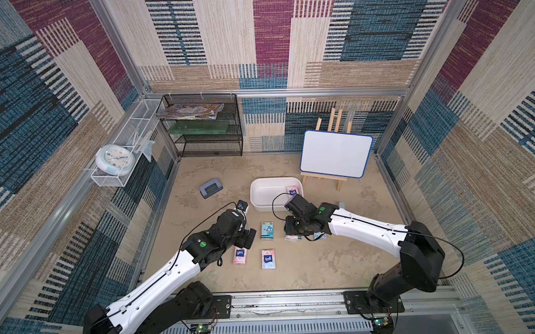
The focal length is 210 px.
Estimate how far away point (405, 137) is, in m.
1.033
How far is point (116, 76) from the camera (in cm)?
79.5
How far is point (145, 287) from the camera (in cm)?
44.4
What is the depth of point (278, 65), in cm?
88.0
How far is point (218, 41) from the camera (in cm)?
79.8
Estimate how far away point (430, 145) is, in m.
0.868
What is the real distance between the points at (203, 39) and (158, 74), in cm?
25.7
